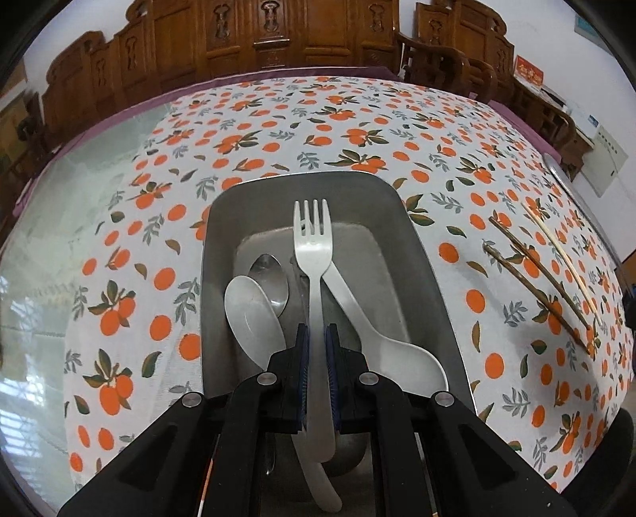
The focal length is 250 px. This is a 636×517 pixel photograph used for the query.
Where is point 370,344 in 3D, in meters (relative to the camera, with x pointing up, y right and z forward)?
(-0.044, 0.032, 0.140)

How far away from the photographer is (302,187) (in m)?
0.16

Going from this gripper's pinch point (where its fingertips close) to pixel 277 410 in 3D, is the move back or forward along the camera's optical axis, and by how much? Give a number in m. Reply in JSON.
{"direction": "back", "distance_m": 0.062}

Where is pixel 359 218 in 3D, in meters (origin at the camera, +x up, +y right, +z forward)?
(0.043, 0.034, 0.194)

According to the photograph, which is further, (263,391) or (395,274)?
(395,274)

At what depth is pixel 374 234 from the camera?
193 mm

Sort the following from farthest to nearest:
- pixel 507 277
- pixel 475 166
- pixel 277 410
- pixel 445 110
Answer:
pixel 445 110 → pixel 475 166 → pixel 507 277 → pixel 277 410

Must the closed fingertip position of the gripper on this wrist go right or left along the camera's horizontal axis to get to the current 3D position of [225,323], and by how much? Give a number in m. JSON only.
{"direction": "left", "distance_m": 0.057}

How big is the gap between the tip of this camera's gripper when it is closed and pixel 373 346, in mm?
36

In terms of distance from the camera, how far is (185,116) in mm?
333

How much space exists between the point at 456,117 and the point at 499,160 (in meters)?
0.14

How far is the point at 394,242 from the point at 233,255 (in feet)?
0.39

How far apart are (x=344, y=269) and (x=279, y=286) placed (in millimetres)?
50

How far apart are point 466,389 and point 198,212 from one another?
0.25 meters

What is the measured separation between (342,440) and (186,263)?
0.18 m

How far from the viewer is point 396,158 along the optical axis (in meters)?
0.26

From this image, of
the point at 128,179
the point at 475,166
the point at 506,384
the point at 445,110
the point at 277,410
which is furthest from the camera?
the point at 445,110

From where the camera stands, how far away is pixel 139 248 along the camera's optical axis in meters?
0.19

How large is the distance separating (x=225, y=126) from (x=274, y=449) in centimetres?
38.4

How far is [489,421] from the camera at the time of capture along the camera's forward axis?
0.12m

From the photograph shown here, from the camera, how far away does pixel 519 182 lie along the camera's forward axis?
10.63 inches

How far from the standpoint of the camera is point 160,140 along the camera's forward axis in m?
0.29

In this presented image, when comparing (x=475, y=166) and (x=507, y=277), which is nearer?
(x=507, y=277)

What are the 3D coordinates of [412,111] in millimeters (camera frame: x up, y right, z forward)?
(287, 169, 348)

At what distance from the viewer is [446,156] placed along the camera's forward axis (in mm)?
276

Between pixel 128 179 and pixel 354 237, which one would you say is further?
pixel 128 179

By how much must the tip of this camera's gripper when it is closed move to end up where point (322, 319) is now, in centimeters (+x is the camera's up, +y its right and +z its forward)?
(0.7, 0.3, 0.6)
